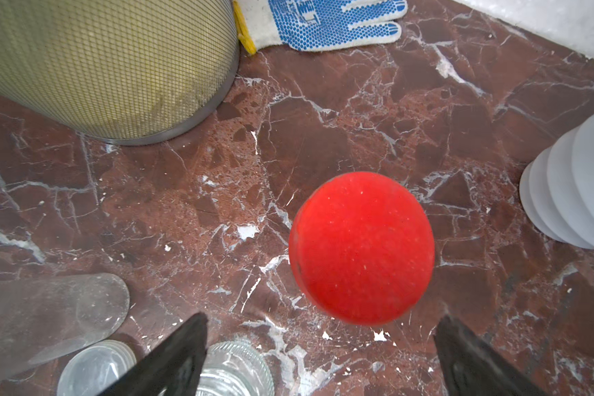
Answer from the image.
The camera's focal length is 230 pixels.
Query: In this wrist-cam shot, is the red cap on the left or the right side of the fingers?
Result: right
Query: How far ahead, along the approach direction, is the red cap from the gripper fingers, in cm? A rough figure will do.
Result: 2
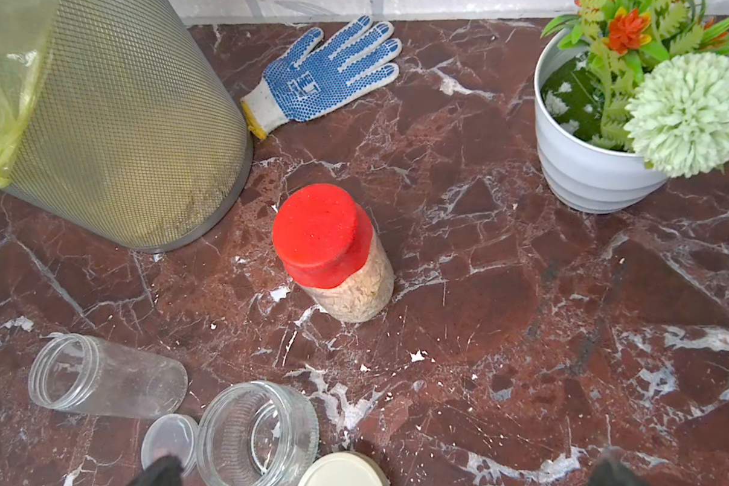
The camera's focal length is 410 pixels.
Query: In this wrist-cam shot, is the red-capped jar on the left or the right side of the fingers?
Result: left
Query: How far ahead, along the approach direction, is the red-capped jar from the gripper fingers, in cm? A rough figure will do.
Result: 18
